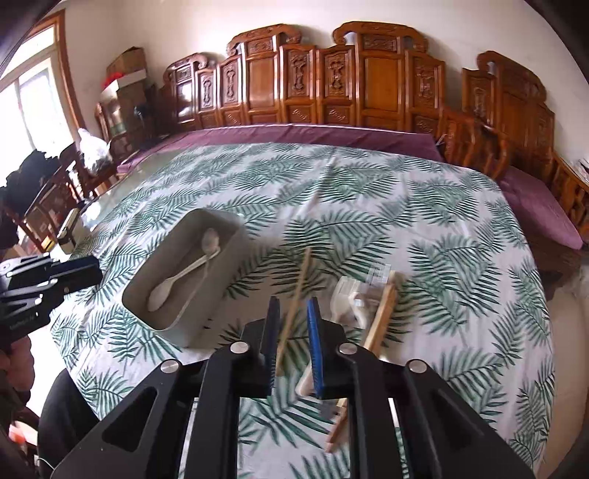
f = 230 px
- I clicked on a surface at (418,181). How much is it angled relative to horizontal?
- 0 deg
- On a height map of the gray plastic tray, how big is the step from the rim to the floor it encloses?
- 2.0 inches
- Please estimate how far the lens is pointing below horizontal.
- 44 deg
